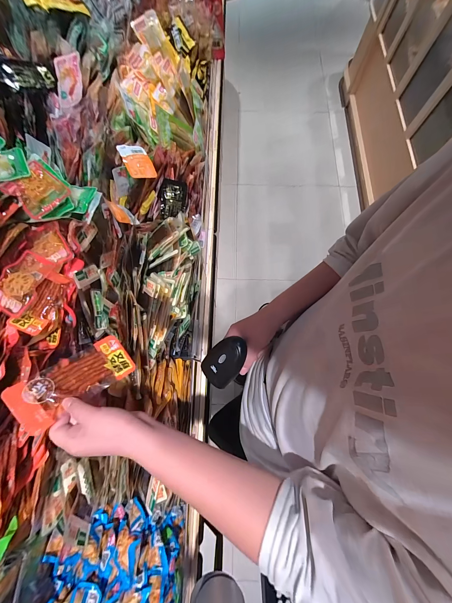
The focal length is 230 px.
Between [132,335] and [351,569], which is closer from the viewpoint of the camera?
[351,569]

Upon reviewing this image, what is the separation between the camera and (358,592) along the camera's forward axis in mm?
195

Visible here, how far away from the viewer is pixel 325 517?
242mm

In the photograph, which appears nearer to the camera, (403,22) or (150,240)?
(150,240)

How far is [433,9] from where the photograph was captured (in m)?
1.281

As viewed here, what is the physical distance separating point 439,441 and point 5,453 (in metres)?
0.545

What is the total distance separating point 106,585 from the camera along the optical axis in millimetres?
465

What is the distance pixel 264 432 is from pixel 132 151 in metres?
0.753

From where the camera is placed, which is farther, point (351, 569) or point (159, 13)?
point (159, 13)

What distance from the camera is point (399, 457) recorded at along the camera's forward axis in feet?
0.575

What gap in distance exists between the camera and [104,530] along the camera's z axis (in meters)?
0.463

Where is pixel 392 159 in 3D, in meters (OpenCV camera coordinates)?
(1.030, -0.876, 1.432)

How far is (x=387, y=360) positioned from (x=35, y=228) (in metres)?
0.665

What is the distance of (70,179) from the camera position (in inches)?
21.85

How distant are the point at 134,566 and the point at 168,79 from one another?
1.226 metres

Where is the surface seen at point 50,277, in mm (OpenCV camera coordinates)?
(-328, -46, 433)

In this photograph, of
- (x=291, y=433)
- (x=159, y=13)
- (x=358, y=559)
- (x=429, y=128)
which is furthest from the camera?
(x=429, y=128)

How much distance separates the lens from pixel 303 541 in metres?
0.251

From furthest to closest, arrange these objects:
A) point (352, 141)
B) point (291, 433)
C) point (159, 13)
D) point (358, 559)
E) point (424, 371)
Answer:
point (352, 141), point (159, 13), point (291, 433), point (358, 559), point (424, 371)

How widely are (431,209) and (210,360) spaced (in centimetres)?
35.2

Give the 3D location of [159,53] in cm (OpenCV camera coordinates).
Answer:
(-21.4, -79.4, 74.2)

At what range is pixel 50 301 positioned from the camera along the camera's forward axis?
0.439m

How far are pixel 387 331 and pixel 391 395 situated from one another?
0.060 m
